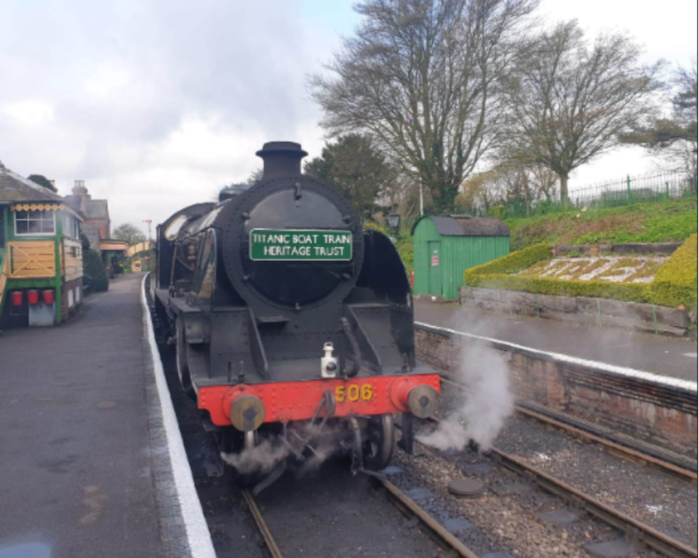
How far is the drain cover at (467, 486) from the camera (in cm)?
562.5
